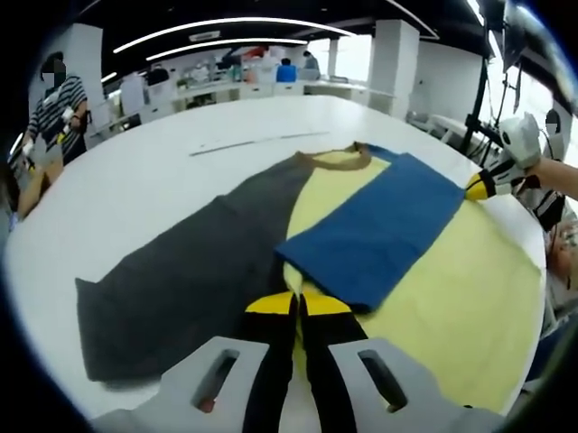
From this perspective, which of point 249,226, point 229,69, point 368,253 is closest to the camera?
point 368,253

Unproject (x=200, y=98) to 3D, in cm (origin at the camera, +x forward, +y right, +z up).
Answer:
(354.8, -228.9, 273.2)

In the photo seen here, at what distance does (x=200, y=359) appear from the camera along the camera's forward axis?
0.047 meters

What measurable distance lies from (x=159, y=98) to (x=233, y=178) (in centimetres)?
221.6

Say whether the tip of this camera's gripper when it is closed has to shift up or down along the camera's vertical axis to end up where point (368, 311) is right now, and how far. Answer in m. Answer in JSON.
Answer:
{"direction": "down", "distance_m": 0.020}

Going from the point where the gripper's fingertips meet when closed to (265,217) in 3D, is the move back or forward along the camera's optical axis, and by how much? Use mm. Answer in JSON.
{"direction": "forward", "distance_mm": 59}

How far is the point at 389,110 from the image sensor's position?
3.009m

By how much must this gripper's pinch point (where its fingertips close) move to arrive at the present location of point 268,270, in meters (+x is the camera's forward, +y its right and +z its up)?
(0.018, -0.019, 0.007)

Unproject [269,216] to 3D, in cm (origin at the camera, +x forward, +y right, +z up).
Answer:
(18.5, -2.7, -0.3)

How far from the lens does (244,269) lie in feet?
0.464

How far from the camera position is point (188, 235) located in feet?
0.524

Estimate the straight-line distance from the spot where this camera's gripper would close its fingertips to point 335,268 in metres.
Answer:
0.037

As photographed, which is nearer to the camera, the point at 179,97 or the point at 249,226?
the point at 249,226

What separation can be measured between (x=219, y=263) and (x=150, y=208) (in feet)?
0.475

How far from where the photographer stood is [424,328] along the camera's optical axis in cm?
10.2

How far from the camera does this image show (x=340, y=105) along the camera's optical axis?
69.6 centimetres

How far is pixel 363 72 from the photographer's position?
368.5 cm

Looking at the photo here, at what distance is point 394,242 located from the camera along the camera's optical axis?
0.520 ft

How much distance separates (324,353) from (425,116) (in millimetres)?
3553

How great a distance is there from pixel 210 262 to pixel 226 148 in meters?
0.249

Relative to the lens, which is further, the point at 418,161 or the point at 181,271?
the point at 418,161

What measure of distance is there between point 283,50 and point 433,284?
6377 mm

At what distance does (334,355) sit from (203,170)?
281 millimetres

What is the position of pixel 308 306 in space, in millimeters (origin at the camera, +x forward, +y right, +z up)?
(95, 6, -50)

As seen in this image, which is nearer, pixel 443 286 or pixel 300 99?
pixel 443 286

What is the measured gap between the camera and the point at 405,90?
9.329 feet

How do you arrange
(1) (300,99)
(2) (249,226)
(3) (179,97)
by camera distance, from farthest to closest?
(3) (179,97) → (1) (300,99) → (2) (249,226)
